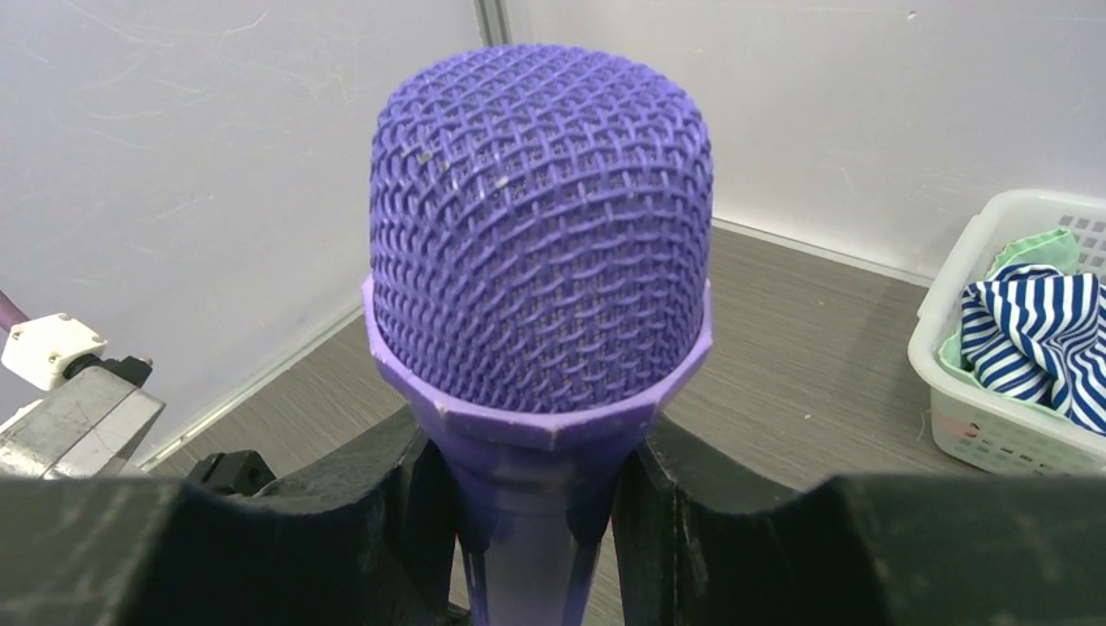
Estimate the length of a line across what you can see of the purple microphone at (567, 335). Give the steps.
True span: about 5.1 cm
Edges: (369, 335), (711, 335)
Span in pixels = 711 - 369 = 342 px
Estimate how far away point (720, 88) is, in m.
0.609
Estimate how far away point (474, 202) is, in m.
0.065
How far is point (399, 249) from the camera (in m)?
0.072
